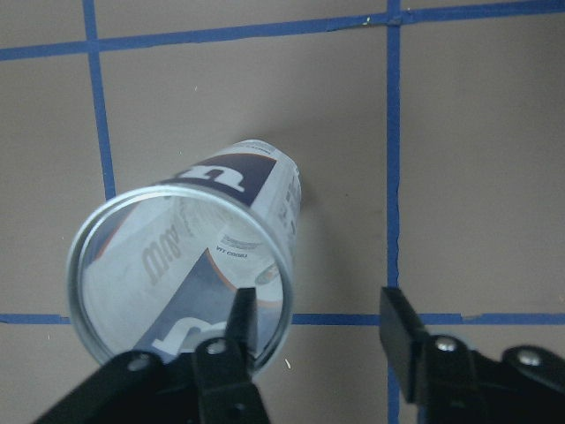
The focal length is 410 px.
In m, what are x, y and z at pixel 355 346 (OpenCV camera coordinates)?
(0.056, 0.117, 0.354)

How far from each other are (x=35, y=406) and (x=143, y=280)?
1.103 ft

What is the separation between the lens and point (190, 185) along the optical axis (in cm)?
15.4

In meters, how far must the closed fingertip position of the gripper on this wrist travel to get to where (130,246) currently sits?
0.084

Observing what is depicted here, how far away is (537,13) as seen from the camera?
0.975 ft

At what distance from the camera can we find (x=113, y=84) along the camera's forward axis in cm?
34.2

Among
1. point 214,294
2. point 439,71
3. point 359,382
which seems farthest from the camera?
point 359,382

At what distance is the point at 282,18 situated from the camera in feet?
1.044

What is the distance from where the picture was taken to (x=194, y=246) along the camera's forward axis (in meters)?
0.219

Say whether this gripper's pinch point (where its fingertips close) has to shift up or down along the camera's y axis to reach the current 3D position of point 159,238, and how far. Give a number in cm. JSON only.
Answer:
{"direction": "up", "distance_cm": 2.5}

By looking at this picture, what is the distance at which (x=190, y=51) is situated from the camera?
330 mm

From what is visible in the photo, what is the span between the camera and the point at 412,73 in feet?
1.029

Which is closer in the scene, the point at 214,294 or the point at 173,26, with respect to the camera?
the point at 214,294

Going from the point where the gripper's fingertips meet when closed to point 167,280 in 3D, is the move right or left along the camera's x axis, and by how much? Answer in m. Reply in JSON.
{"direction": "left", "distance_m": 0.067}

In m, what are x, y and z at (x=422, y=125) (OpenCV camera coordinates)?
(0.102, -0.065, 0.319)

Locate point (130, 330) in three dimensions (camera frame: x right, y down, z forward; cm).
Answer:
(-6.2, 4.7, 16.0)

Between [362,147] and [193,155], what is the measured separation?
138 mm

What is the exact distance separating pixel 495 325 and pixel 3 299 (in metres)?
0.441

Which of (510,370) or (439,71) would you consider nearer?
(510,370)

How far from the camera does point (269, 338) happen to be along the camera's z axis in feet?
0.511

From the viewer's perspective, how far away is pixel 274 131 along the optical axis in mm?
332

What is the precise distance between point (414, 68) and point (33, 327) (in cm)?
40.8

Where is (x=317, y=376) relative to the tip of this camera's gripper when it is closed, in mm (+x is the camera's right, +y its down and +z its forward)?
(13, 107, 203)

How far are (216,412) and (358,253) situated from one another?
271 mm

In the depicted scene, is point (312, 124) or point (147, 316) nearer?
point (147, 316)

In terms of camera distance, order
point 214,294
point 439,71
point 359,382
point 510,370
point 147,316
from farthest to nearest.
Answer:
point 359,382 → point 439,71 → point 214,294 → point 147,316 → point 510,370

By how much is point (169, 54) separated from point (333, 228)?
193mm
